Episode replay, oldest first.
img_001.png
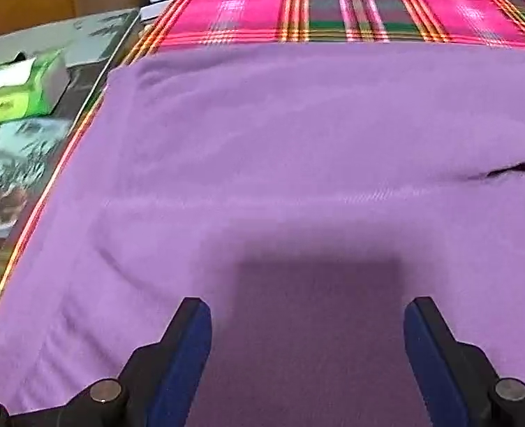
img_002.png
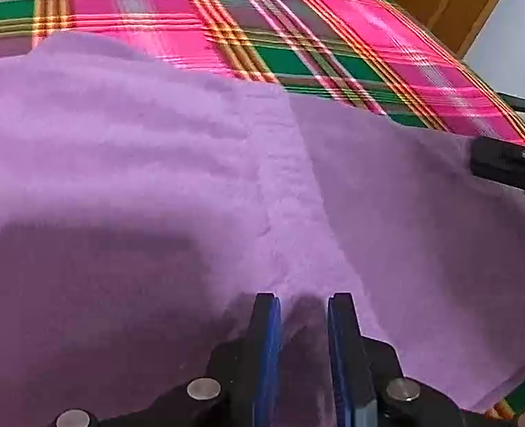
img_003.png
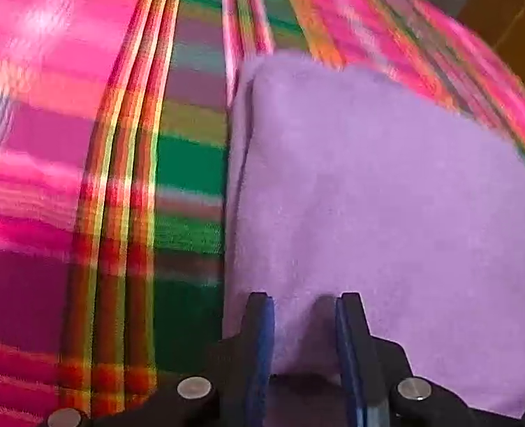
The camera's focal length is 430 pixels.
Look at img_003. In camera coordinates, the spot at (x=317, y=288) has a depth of 124 mm.
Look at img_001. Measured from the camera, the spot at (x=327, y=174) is 222 mm away.
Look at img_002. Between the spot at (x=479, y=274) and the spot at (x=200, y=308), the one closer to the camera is the spot at (x=200, y=308).
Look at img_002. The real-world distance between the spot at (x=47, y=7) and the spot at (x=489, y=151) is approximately 315 mm.
